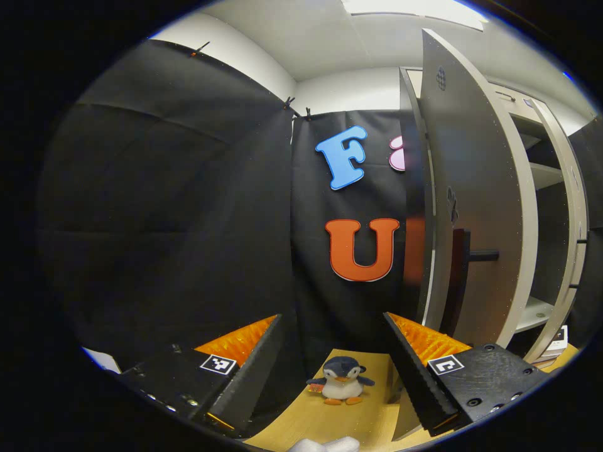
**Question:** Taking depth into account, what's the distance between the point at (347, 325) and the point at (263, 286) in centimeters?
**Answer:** approx. 46.3 centimeters

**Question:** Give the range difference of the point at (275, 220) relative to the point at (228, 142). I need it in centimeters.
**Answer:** approx. 18.4 centimeters

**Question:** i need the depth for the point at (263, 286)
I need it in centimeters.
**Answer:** approx. 73.1 centimeters

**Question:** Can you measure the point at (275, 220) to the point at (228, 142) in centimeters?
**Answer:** approx. 39.3 centimeters

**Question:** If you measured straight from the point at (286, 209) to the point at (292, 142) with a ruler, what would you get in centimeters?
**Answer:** approx. 42.0 centimeters

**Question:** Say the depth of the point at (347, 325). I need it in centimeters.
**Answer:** approx. 83.5 centimeters

